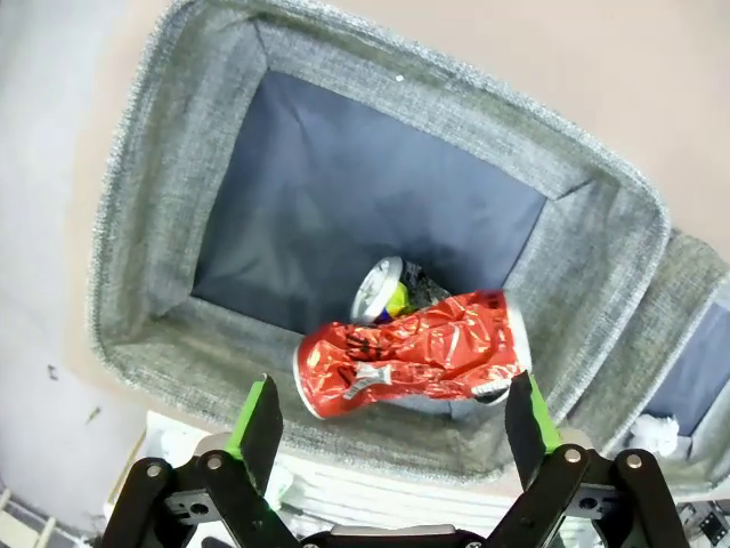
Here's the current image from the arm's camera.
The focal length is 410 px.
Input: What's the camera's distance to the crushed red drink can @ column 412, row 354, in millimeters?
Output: Roughly 227 mm
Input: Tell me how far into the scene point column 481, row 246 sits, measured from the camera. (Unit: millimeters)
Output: Roughly 273 mm
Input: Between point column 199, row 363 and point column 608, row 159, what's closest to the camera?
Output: Point column 608, row 159
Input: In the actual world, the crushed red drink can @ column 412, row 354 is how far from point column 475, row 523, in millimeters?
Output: Roughly 555 mm
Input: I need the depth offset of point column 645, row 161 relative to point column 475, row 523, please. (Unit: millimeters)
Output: Roughly -348 mm
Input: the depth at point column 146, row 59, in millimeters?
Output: Roughly 149 mm
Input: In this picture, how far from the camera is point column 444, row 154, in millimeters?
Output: Roughly 250 mm
